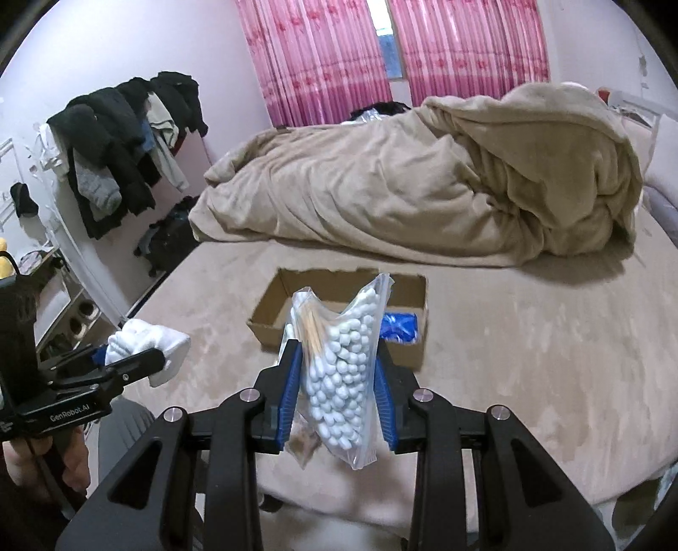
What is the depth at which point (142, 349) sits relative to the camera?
16.4 cm

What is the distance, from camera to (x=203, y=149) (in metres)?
1.689

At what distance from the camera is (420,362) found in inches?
12.67

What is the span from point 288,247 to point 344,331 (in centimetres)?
53.4

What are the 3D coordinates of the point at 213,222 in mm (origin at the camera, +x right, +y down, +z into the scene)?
(-386, -175, 752)

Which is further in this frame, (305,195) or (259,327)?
(305,195)

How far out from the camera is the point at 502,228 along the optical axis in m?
0.429

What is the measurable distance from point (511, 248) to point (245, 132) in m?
2.668

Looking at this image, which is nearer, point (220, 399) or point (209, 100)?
point (220, 399)

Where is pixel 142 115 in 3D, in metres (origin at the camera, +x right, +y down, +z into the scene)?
(-1.119, -0.944, 0.979)

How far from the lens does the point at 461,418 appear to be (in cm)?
6.9

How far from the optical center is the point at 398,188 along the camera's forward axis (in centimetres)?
45.6

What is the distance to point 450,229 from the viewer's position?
1.433 feet

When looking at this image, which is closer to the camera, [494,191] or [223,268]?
[494,191]

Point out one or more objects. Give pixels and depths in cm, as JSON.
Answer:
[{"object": "box", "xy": [271, 310], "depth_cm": 43.6}, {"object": "beige bed", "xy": [530, 360], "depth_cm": 28.7}, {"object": "cloth", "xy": [144, 339], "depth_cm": 16.7}, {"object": "blue packet", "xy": [401, 326], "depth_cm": 36.1}]

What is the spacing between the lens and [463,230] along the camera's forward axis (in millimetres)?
431

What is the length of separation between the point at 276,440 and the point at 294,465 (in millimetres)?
282

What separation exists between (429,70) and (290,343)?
9.116ft
